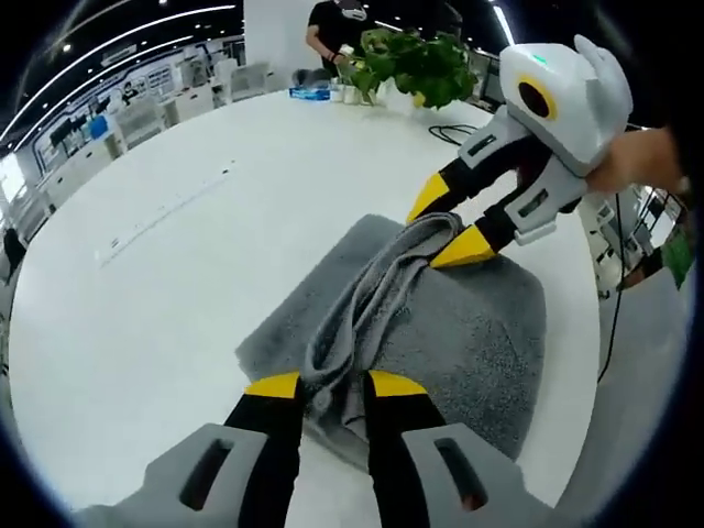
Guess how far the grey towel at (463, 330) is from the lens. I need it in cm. 13.8
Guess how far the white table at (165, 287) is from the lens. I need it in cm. 17.6
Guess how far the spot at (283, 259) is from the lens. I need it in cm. 20.5
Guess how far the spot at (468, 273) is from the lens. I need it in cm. 16.3
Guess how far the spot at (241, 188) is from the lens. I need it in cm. 27.4
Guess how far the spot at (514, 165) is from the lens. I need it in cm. 13.4
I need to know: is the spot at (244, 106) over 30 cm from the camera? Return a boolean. true
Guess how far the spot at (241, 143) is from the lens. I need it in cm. 37.7
